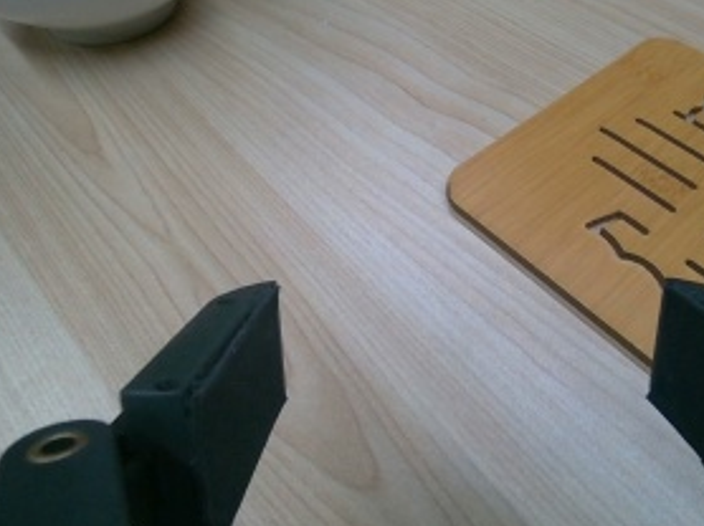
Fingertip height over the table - 5 centimeters
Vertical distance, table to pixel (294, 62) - 0 centimeters
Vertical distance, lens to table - 14 centimeters
